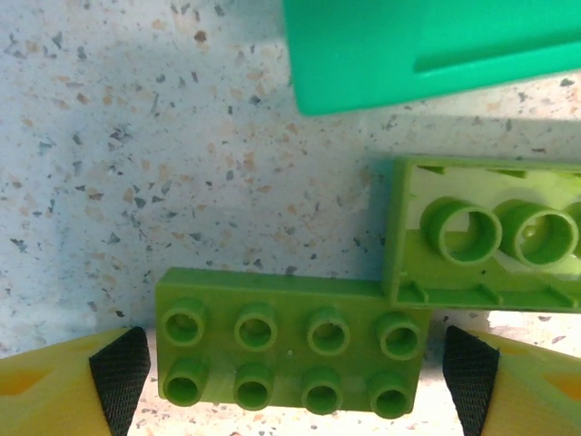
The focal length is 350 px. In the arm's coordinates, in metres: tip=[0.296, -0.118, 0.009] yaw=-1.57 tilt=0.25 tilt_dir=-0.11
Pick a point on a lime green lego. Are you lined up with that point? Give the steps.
Lime green lego: pixel (255, 341)
Where the gripper would land: (295, 347)
Error right in the picture ~ -0.009 m
Error up in the picture ~ 0.009 m
Picture right, in the arm's axes = (cos(yaw), sin(yaw)) = (cos(-1.57), sin(-1.57)) = (0.001, -1.000)
Picture up, in the arm's axes = (-sin(yaw), cos(yaw)) = (1.000, 0.001)
Move = error right * picture right + error up * picture up = -0.009 * (0.001, -1.000) + 0.009 * (1.000, 0.001) = (0.009, 0.009) m
Goal = tip + move = (0.296, -0.118) + (0.009, 0.009) = (0.305, -0.109) m
Distance to move = sqrt(0.009**2 + 0.009**2) = 0.013 m
Lined up (within 0.02 m)? 0.013 < 0.02, so yes
